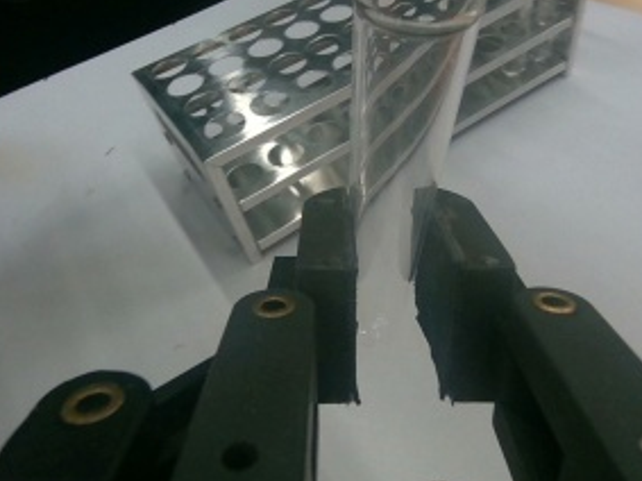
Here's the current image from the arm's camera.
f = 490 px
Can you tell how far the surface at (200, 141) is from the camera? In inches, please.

Approx. 8.7 inches

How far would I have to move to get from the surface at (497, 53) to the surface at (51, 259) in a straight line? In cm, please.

Approx. 28.4 centimeters

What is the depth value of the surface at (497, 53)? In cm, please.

Approx. 27.2 centimeters

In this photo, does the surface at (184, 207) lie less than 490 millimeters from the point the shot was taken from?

Yes

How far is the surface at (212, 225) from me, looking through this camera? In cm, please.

Approx. 28.8 centimeters

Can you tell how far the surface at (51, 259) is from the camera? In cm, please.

Approx. 29.5 centimeters

